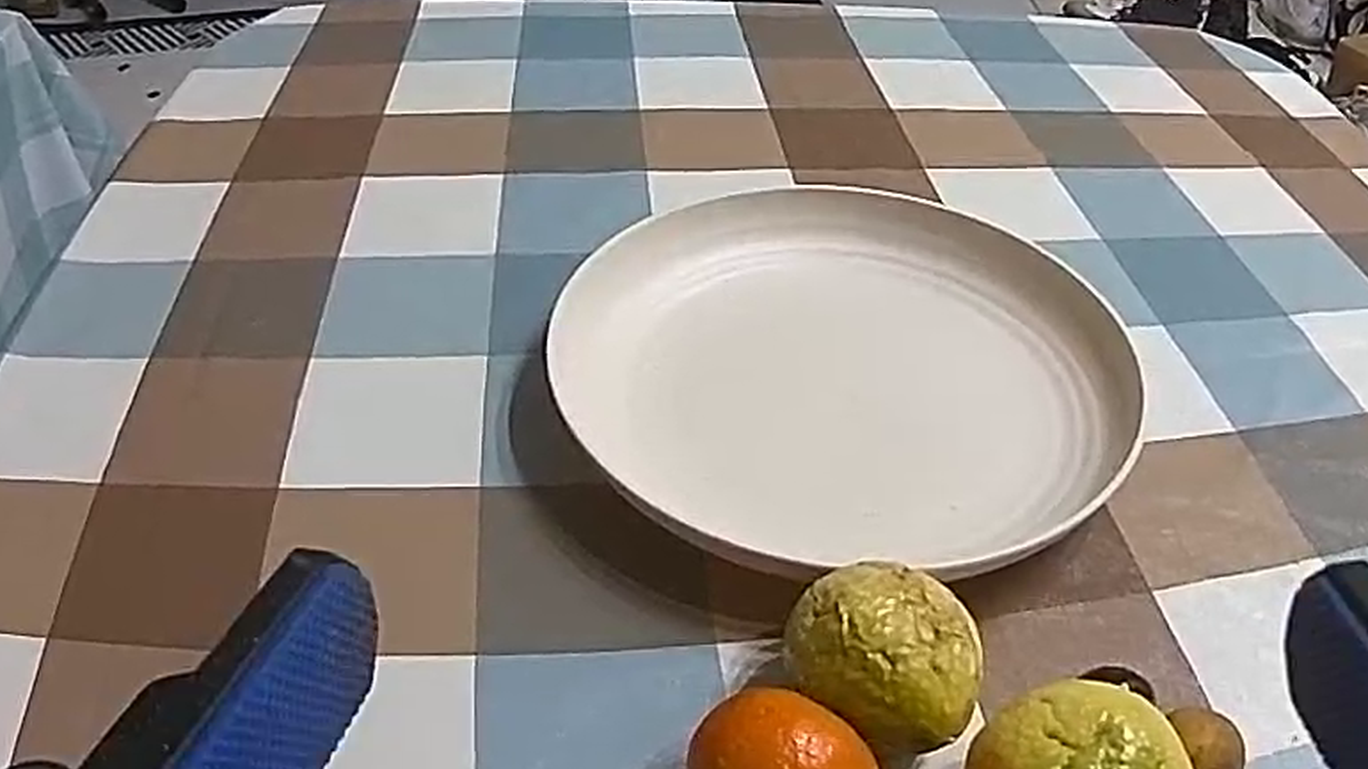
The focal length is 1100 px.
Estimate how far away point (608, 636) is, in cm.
32.1
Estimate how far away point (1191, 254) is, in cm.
55.5
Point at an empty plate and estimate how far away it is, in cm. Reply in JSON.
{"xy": [677, 269], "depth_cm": 46.9}
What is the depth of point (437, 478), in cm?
36.6
